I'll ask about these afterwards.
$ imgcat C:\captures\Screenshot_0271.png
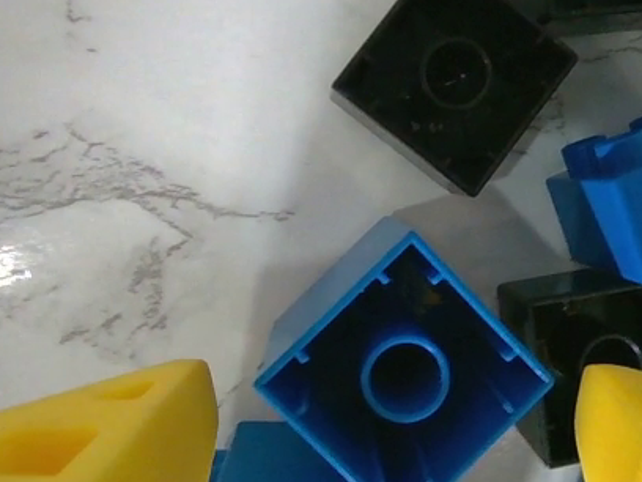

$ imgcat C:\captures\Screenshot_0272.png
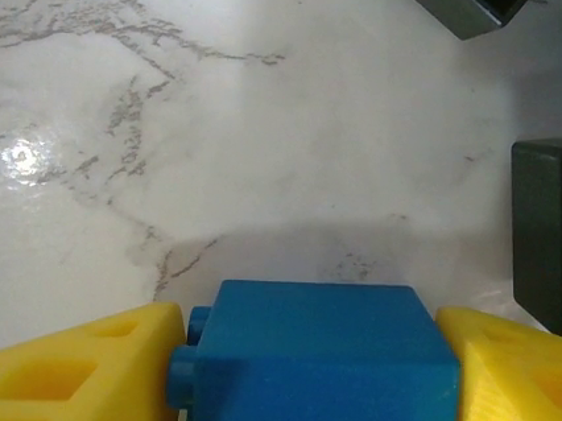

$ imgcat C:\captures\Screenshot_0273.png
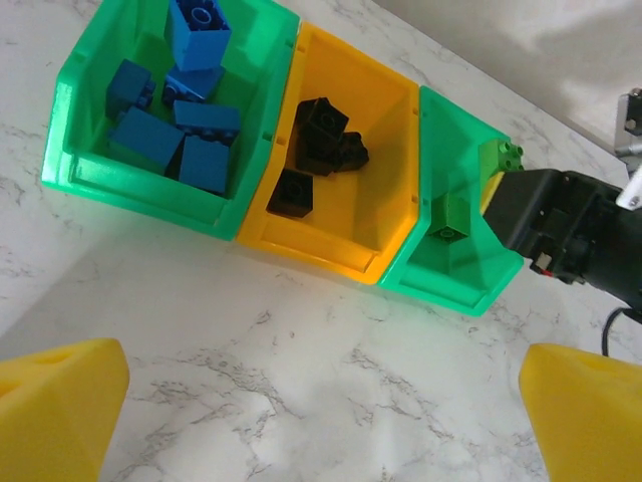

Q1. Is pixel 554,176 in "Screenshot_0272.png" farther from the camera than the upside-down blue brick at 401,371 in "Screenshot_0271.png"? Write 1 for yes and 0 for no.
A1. 0

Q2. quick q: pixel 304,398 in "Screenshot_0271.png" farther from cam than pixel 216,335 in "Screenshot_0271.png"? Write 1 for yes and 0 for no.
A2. 0

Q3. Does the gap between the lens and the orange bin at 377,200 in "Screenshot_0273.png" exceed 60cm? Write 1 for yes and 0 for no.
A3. 0

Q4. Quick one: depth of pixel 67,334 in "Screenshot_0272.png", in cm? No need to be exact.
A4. Roughly 8cm

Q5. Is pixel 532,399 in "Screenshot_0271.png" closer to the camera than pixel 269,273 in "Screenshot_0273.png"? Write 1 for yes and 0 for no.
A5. 1

